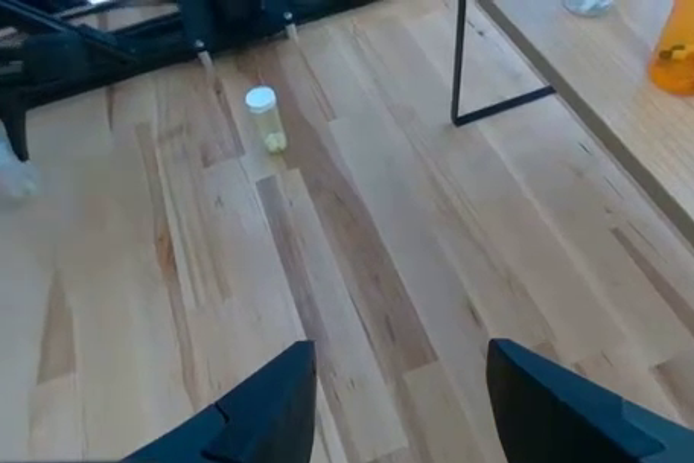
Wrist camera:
Question: If the gripper were to line up with the white cap at pixel column 259, row 98, would it shift left or right? Use a full sentence.
Answer: From the hand's current position, the white cap at pixel column 259, row 98 is to the left.

Question: in my own camera frame should I move up or down so I'm pointing straight at the white cap at pixel column 259, row 98
Use a full sentence.
Answer: From the wrist cam's viewpoint, getting the tool on the white cap at pixel column 259, row 98 means going up.

